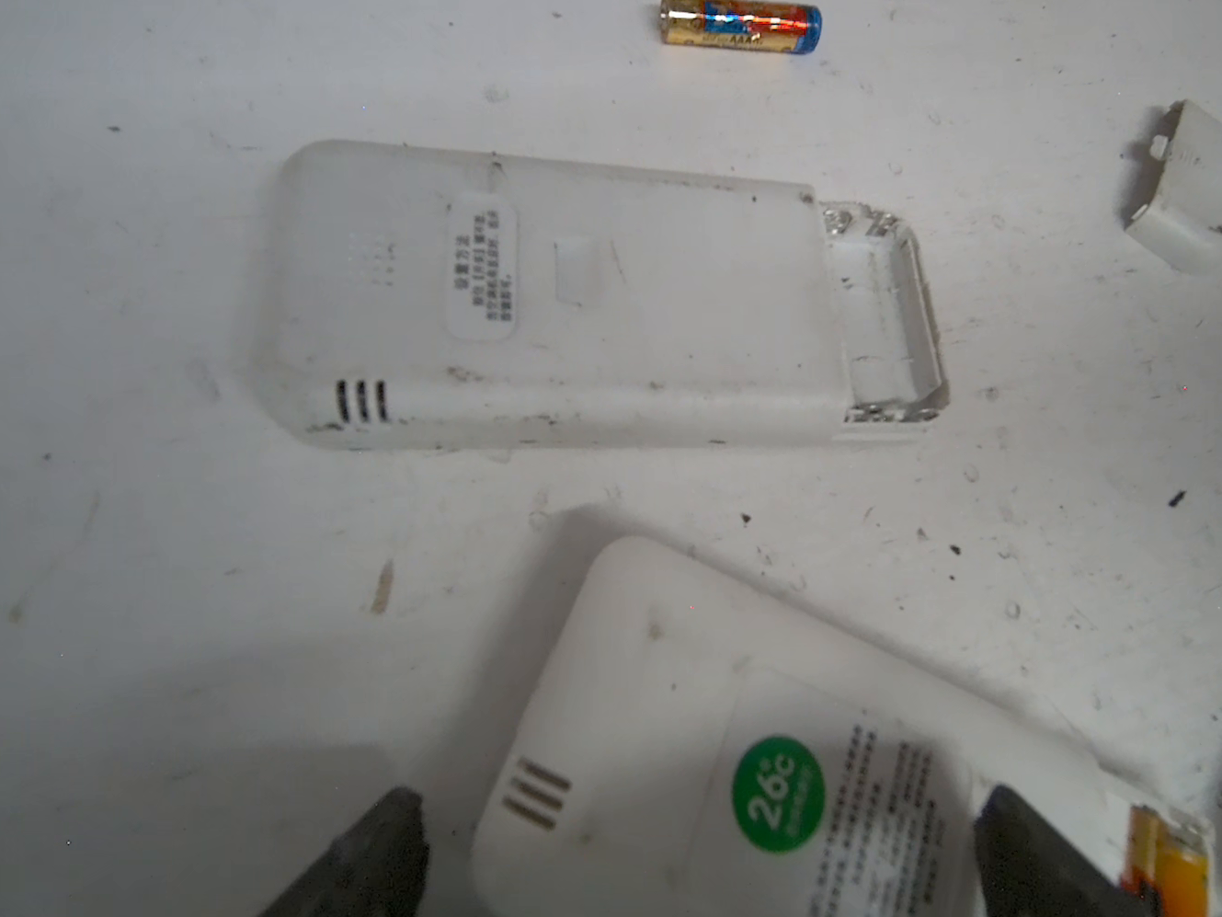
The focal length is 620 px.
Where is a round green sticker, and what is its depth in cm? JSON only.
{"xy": [778, 783], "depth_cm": 9.6}
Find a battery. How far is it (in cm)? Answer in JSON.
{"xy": [698, 20], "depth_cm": 15.4}
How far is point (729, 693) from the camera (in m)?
0.098
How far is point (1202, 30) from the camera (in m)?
0.220
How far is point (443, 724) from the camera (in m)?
0.103
